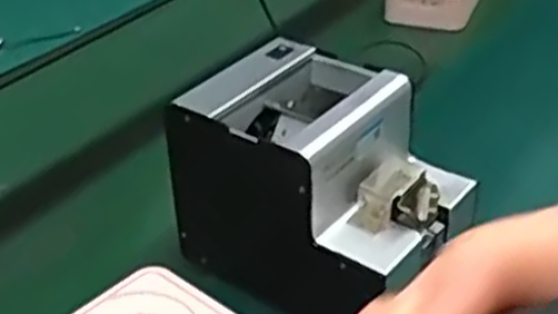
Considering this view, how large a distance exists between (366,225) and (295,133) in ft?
0.27

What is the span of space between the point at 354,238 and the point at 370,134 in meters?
0.07

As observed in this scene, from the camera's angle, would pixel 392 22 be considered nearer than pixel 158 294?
No

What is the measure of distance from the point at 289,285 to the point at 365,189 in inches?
3.35

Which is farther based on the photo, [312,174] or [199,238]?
[199,238]

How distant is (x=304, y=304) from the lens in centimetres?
58.0

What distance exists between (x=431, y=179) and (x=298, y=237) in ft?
0.34

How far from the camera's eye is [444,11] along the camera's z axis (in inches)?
39.07

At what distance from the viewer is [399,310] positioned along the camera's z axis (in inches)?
7.33

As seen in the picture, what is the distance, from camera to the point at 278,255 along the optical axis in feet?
1.88

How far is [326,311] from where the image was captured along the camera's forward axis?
0.56 meters

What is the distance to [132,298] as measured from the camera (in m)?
0.49

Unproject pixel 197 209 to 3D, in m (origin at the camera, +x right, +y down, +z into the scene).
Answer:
(-0.059, 0.038, 0.606)

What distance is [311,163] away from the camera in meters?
0.52

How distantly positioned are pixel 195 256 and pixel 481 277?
474 millimetres

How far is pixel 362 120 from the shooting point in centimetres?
55.7

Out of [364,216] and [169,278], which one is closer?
[169,278]

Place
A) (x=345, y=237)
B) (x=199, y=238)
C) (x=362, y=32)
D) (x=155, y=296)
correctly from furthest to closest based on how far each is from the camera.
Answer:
(x=362, y=32) > (x=199, y=238) > (x=345, y=237) > (x=155, y=296)

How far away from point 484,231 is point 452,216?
411 millimetres

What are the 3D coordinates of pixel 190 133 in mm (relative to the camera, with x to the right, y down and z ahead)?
(-60, -16, 572)

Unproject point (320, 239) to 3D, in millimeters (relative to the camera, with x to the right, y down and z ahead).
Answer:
(27, 53, 543)

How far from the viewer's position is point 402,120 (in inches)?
23.54

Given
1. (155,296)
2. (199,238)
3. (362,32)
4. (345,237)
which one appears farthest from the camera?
(362,32)
